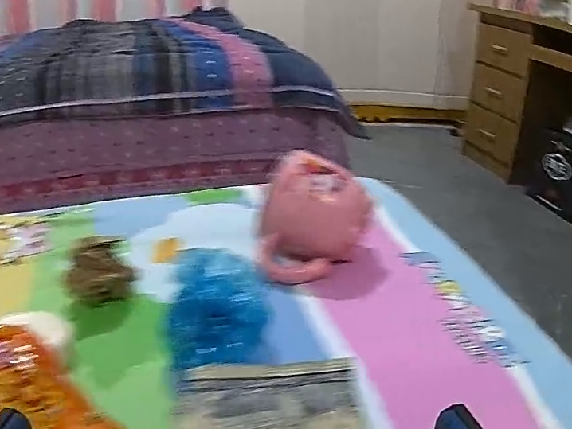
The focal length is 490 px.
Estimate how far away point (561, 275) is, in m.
1.273
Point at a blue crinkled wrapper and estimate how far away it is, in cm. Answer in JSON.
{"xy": [219, 302], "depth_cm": 27.5}
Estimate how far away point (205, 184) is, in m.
1.118
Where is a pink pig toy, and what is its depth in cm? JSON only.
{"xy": [310, 214], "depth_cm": 34.8}
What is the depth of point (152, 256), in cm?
38.6
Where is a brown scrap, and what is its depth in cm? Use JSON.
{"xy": [98, 274], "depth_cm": 32.0}
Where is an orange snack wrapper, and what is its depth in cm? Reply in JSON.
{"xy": [55, 421], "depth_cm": 22.4}
